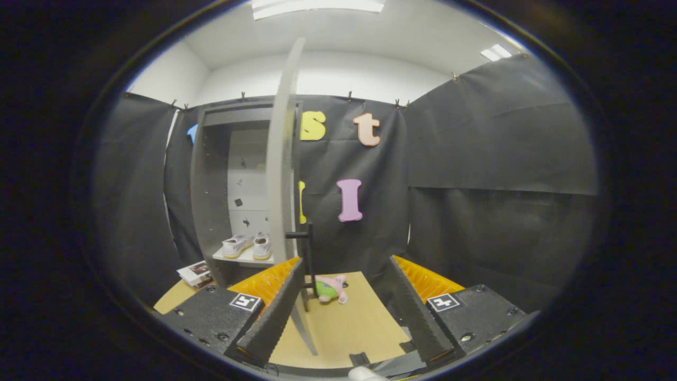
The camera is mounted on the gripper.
Could you work out the distance between the white shelf at (240, 259) and the grey shoe cabinet at (210, 201), in mm? Format: JSON
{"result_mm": 308}
Could you work out the distance between pixel (309, 190) and pixel (390, 72), in mm? Format: JSON
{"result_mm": 1443}
Could you work out the distance between pixel (336, 134) and pixel (300, 114), in mm? Format: JSON
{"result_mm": 619}
Could you work out the distance between pixel (345, 88) and pixel (431, 180), in mm? Format: JSON
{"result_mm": 1008}
Which of the two, pixel (336, 134) or the grey shoe cabinet at (210, 201), is further from the camera? Format: JSON
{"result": "pixel (336, 134)"}
Tell me if pixel (300, 114) is beyond 800 mm from the camera. Format: JSON
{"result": false}
When you look at this picture and think about how far things are from the camera, which would you say is nearer, pixel (309, 190) or the white shelf at (240, 259)? Format: JSON
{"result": "white shelf at (240, 259)"}
